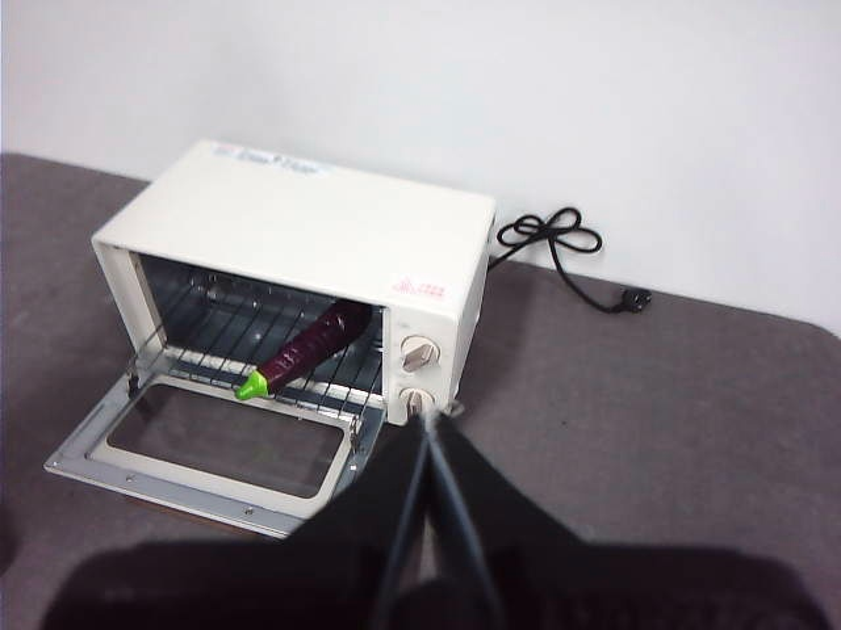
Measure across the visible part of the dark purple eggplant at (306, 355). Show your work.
True span ≈ 3.9 cm
Opposite edges: (292, 338), (316, 367)
Span in pixels = √((316 − 292)² + (367 − 338)²) = 38 px
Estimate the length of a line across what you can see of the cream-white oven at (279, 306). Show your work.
True span ≈ 39.5 cm
Opposite edges: (234, 525), (310, 160)
Span in pixels = √((310 − 234)² + (525 − 160)²) = 373 px
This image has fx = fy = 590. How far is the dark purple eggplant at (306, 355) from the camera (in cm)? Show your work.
Depth = focal length × true span / span in pixels = 590 × 3.9 / 38 = 60.6 cm
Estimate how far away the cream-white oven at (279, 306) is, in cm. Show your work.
Depth = focal length × true span / span in pixels = 590 × 39.5 / 373 = 62.5 cm
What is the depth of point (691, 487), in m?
0.649
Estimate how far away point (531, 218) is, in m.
0.840
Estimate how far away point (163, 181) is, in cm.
63.4
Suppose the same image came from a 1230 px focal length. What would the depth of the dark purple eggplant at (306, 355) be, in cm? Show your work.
Depth = focal length × true span / span in pixels = 1230 × 3.9 / 38 = 126.2 cm
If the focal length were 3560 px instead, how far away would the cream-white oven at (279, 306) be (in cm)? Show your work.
Depth = focal length × true span / span in pixels = 3560 × 39.5 / 373 = 377.0 cm
